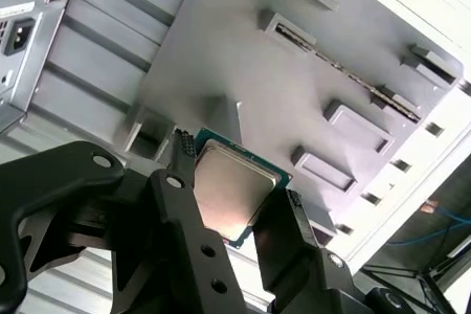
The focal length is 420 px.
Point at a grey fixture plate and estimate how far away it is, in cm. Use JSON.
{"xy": [217, 53], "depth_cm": 32.3}
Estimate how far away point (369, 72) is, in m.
0.327
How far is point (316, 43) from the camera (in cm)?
31.7
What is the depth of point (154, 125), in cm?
34.8
